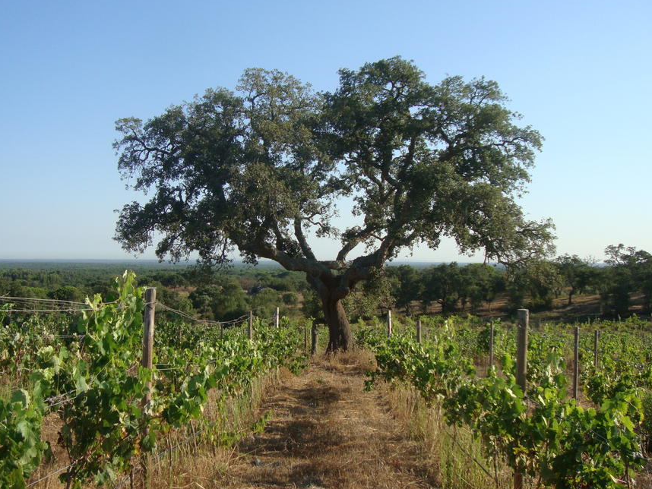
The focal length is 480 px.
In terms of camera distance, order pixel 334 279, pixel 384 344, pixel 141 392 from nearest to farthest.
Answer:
pixel 141 392, pixel 384 344, pixel 334 279

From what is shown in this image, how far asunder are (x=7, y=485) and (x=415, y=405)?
5427 millimetres

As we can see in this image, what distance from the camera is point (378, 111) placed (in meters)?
13.2

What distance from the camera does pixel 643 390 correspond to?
24.6ft

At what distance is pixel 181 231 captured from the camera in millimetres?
12586

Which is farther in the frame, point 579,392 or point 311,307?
point 311,307

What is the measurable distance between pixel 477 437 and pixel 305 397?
15.3 ft

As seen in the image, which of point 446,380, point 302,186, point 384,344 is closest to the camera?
point 446,380

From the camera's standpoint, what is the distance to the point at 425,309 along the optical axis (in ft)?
154

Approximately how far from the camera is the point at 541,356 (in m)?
10.7

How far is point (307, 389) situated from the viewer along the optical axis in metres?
9.47

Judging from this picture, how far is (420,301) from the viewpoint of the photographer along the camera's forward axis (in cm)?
4836

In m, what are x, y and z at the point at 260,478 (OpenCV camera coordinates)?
(-0.63, 2.25, 4.62)

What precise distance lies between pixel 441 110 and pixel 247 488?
1100 centimetres

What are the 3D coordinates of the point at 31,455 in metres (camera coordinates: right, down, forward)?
(-1.50, 1.08, 2.39)

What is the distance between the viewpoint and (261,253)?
45.9 feet

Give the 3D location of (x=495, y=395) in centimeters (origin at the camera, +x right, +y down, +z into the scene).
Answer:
(128, 115, 373)

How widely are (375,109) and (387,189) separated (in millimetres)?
2745

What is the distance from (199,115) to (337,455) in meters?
10.4

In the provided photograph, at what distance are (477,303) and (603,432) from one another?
44.1 metres

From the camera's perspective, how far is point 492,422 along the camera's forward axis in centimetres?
384

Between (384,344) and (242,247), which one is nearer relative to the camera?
(384,344)

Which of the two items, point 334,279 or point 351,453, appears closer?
point 351,453
